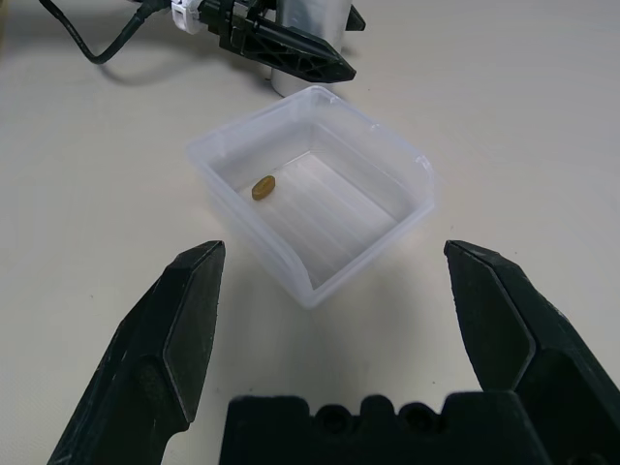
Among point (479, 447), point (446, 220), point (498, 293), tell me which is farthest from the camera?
point (446, 220)

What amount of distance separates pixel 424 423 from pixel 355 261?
14.5cm

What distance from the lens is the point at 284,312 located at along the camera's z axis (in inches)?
8.01

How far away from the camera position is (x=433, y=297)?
0.214m

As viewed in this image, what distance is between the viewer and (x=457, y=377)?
0.610ft

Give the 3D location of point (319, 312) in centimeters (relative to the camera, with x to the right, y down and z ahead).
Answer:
(0.9, 4.3, 20.5)

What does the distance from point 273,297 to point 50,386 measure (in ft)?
0.363

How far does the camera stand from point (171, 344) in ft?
0.259

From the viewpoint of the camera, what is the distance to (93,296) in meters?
0.202

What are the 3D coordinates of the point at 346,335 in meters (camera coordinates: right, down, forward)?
(0.023, 0.054, 0.197)

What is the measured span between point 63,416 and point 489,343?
17.4cm

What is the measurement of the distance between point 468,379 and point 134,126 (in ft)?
0.909

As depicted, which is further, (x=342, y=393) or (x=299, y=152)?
(x=299, y=152)

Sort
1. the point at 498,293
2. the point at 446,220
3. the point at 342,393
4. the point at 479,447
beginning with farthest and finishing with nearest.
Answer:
the point at 446,220 > the point at 342,393 > the point at 498,293 > the point at 479,447

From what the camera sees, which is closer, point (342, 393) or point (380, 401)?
point (380, 401)

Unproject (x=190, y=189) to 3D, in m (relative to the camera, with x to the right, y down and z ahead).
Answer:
(-0.075, -0.029, 0.253)

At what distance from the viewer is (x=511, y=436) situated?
0.055 meters

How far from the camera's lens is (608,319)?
0.210 metres

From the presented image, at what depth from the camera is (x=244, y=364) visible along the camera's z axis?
0.604 feet

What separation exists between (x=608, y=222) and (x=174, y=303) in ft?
0.967

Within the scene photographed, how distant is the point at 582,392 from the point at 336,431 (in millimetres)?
46

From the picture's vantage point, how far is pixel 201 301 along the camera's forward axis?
0.335 ft

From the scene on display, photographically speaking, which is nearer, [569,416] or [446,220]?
[569,416]
